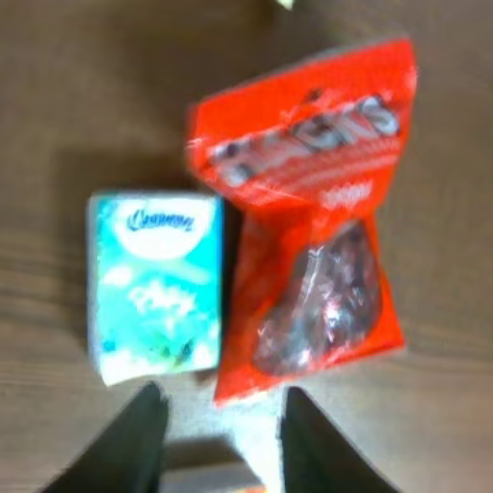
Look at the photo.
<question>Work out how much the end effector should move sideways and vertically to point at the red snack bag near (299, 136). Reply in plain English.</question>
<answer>Move 3.1 centimeters to the right and 3.7 centimeters up to align with the red snack bag near (299, 136).</answer>
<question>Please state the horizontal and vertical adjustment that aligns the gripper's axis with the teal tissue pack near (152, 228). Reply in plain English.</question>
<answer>Correction is 2.7 centimeters to the left and 0.4 centimeters up.</answer>
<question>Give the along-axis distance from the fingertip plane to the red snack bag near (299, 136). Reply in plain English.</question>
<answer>Roughly 11.1 centimeters.</answer>
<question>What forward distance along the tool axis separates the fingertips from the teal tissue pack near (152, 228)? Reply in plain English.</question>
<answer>9.2 centimeters along the approach axis.</answer>
